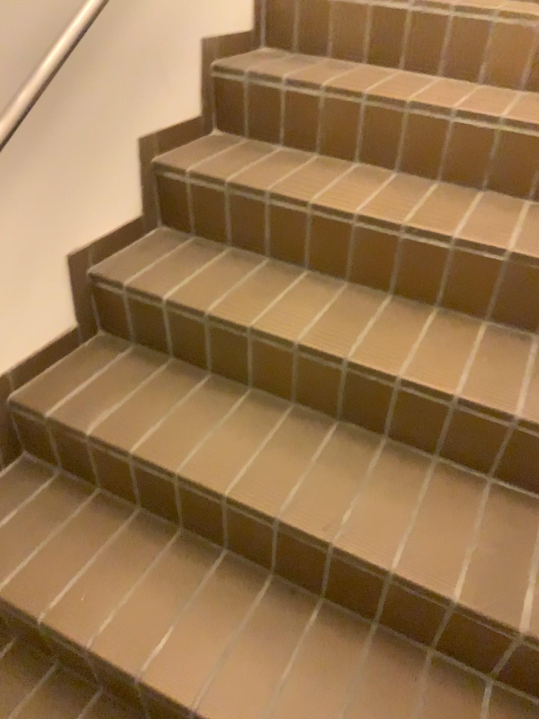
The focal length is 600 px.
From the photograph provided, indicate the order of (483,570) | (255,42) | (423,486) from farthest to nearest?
(255,42)
(423,486)
(483,570)

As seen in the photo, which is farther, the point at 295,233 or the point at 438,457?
the point at 295,233

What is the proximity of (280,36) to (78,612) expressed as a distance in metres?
1.60

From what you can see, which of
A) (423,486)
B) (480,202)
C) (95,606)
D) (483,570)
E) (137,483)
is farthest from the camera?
(480,202)

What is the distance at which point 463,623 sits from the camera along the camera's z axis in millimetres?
991

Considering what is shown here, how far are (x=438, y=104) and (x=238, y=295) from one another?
662 mm

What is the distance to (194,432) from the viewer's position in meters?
1.23

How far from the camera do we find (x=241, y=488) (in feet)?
3.67

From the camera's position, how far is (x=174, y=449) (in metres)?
1.18

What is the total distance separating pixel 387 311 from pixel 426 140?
443 millimetres

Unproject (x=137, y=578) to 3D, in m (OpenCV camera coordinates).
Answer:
(-0.25, 0.43, 1.15)

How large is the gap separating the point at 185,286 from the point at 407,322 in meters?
0.49

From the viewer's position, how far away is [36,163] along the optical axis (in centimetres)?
116

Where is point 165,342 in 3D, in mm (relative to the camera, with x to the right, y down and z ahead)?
(-241, -21, 1415)

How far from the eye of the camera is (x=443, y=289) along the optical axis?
1.32 metres

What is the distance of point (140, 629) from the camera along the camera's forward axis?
3.49ft

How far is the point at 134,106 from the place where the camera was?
4.50 feet

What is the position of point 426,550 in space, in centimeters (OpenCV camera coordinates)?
(27, 34, 104)

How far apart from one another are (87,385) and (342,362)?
22.4 inches

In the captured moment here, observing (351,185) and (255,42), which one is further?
(255,42)

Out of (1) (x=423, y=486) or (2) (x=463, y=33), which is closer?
(1) (x=423, y=486)

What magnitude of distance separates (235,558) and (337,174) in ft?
3.05

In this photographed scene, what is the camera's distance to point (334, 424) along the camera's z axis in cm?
128
